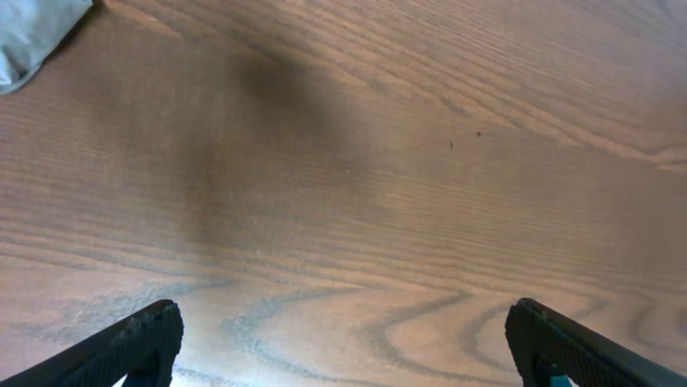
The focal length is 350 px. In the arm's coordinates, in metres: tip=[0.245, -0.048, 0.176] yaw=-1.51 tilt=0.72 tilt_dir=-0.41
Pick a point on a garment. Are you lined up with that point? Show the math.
Garment: at (37, 20)
Spot straight below the gripper: (254, 276)
Offset right in the image ≈ -0.140 m
Offset up in the image ≈ 0.151 m
Image right, in the arm's axes = (cos(yaw), sin(yaw)) = (cos(-1.51), sin(-1.51)) = (0.061, -0.998)
Image up, in the arm's axes = (-sin(yaw), cos(yaw)) = (0.998, 0.061)
Move = offset right * image right + offset up * image up = -0.140 * (0.061, -0.998) + 0.151 * (0.998, 0.061) = (0.142, 0.149) m
New position = tip + move = (0.245, -0.048) + (0.142, 0.149) = (0.387, 0.101) m
Distance to move = sqrt(0.142^2 + 0.149^2) = 0.206 m
Lined up (within 0.02 m)? 0.206 >= 0.02, so no
